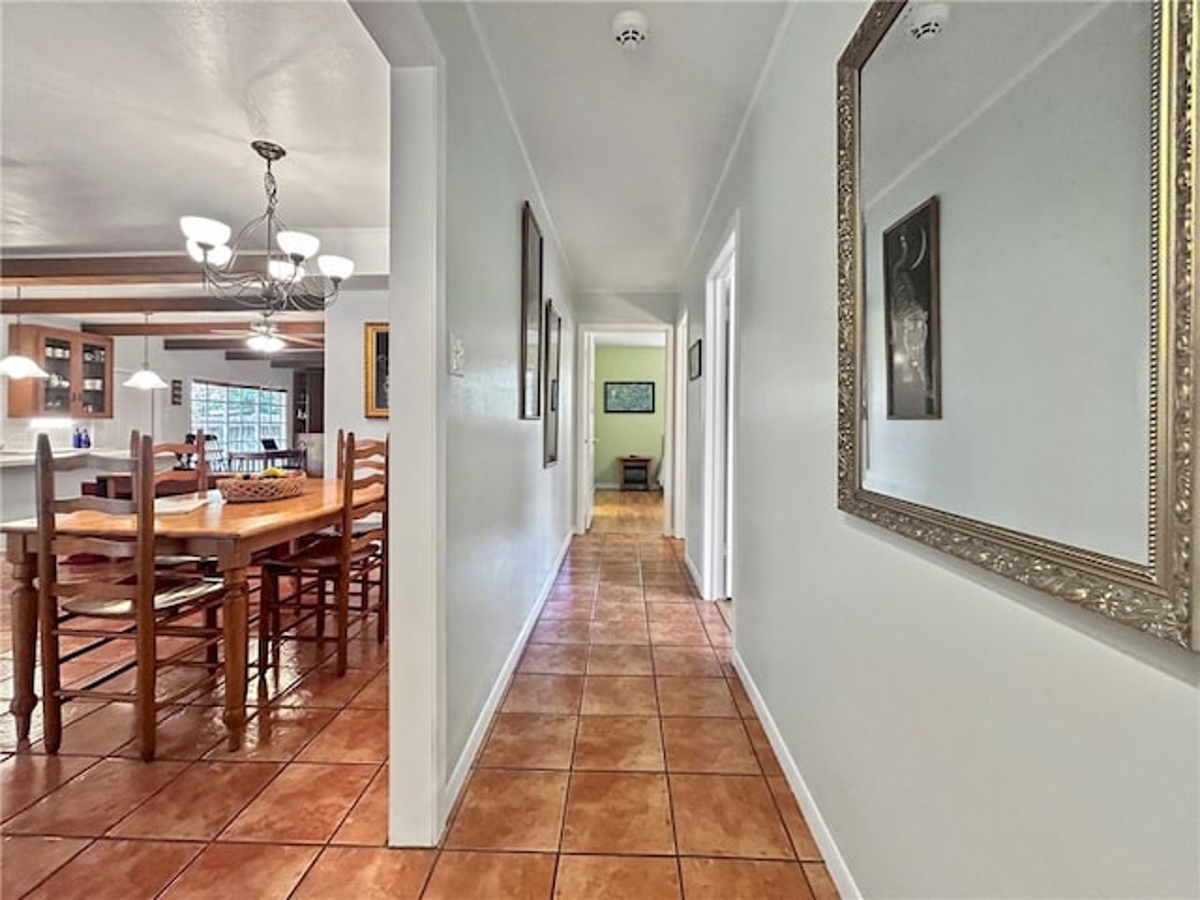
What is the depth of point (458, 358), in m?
1.686
